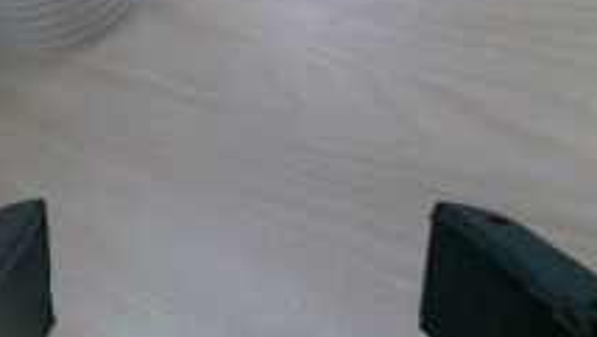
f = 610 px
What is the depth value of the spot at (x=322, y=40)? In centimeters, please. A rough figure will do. About 22cm from the camera.
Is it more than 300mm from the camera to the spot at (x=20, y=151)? no
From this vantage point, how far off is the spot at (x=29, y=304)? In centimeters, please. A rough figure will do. 8cm or so.
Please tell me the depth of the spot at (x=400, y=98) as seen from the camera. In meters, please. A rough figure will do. I'd say 0.20m.
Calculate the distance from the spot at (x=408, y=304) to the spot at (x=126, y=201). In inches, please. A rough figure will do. I'd say 3in.
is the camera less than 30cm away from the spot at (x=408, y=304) yes
